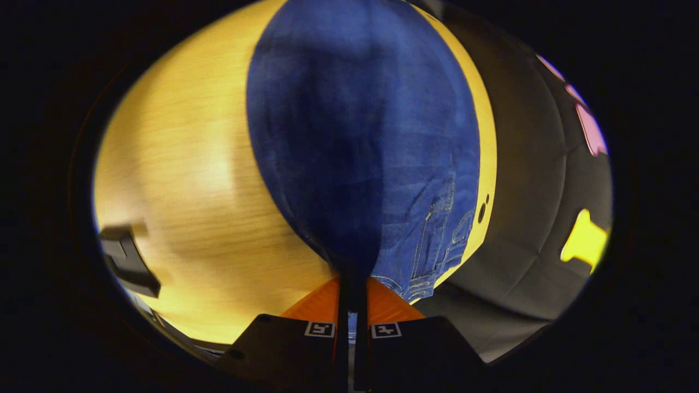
[request] What's the distance from my viewpoint to the point at x=214, y=240? Answer in cm. Reply in plain English.
[reply] From where the picture was taken, the point at x=214, y=240 is about 7.8 centimetres away.
[request] What distance separates the point at x=291, y=91 from the camera? Answer in cm. Reply in plain English.
[reply] The camera sees the point at x=291, y=91 at a depth of 7.9 centimetres.
[request] Checking: how far is the point at x=374, y=149 from my camera right now? Answer in cm. Reply in plain English.
[reply] The distance between the lens and the point at x=374, y=149 is 11.5 centimetres.
[request] How far do you reckon the point at x=291, y=91 is from the point at x=419, y=75? Answer in cm. Reply in plain English.
[reply] The estimated distance from the point at x=419, y=75 to the point at x=291, y=91 is 13.7 centimetres.
[request] the depth at the point at x=419, y=75? Answer in cm. Reply in plain English.
[reply] The z-distance from the camera to the point at x=419, y=75 is 12.4 centimetres.
[request] How far is the point at x=225, y=229 from where the picture was taken? Answer in cm. Reply in plain English.
[reply] Along the camera's viewing axis, the point at x=225, y=229 is 8.0 centimetres out.
[request] how much further back is the point at x=462, y=96 compared to the point at x=318, y=218
Answer in cm. Reply in plain English.
[reply] Relative to the point at x=318, y=218, the point at x=462, y=96 is further back by 9.3 centimetres.
